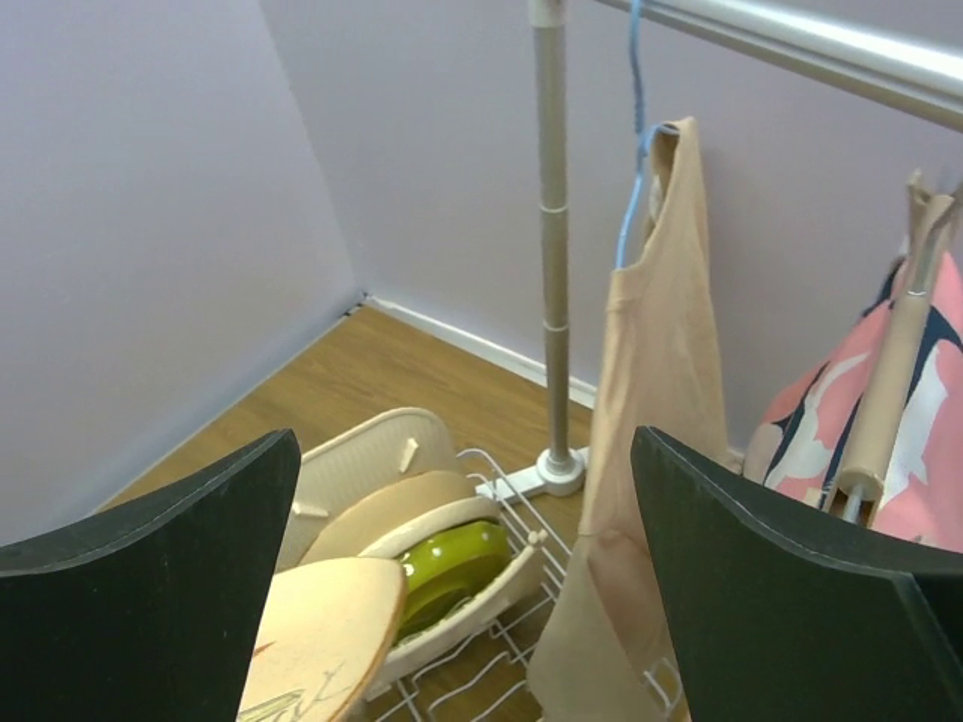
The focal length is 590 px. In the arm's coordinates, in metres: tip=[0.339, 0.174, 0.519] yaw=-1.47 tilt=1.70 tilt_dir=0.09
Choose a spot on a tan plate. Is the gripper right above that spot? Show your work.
Tan plate: at (402, 500)
Spot straight below the gripper: below the image
Error right in the image ≈ -0.100 m
Error up in the image ≈ 0.204 m
Image right, in the arm's axes = (cos(yaw), sin(yaw)) = (cos(-1.47), sin(-1.47)) = (0.101, -0.995)
Image up, in the arm's axes = (-sin(yaw), cos(yaw)) = (0.995, 0.101)
Move = error right * image right + error up * image up = -0.100 * (0.101, -0.995) + 0.204 * (0.995, 0.101) = (0.193, 0.120) m
New position = tip + move = (0.339, 0.174) + (0.193, 0.120) = (0.532, 0.294) m
Length of the move = sqrt(0.193^2 + 0.120^2) = 0.227 m
Lined up (within 0.02 m)? 0.227 >= 0.02, so no
